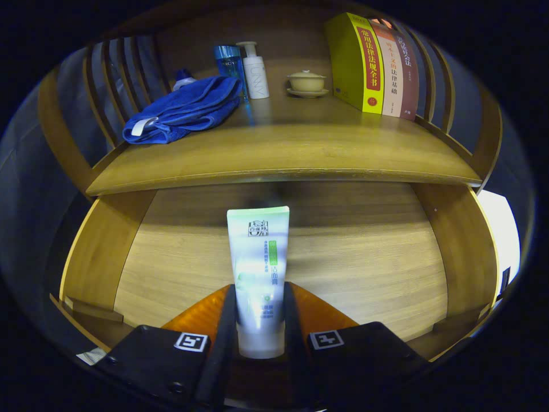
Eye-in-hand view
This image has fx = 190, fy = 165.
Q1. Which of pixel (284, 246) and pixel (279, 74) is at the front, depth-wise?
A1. Pixel (284, 246)

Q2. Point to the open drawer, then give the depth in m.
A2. (381, 262), 0.215 m

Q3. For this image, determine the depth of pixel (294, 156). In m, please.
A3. 0.171 m

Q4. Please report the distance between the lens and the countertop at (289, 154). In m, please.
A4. 0.174 m

